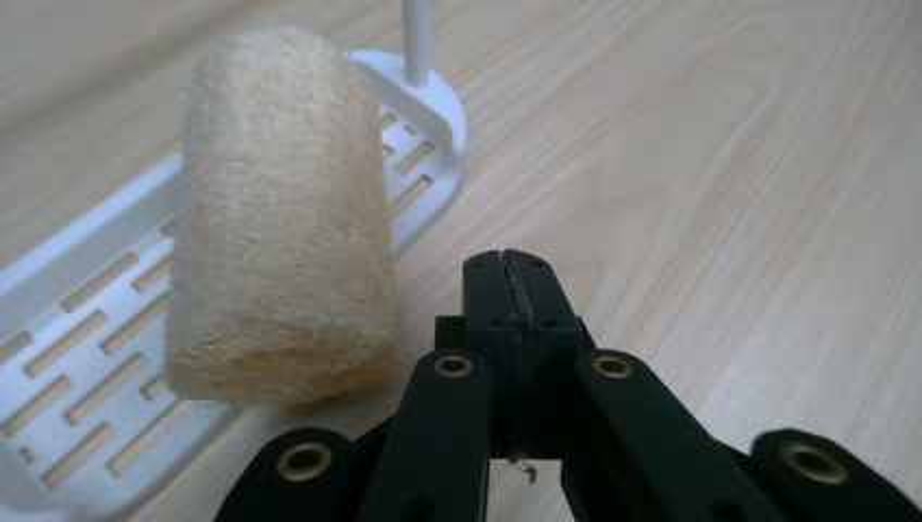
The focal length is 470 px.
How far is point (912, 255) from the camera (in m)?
0.161
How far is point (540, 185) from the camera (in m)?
0.160
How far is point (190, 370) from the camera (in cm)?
8.9
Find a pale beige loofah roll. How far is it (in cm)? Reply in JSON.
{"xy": [277, 218], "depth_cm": 9.2}
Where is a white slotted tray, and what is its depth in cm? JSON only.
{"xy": [75, 327], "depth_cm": 12.7}
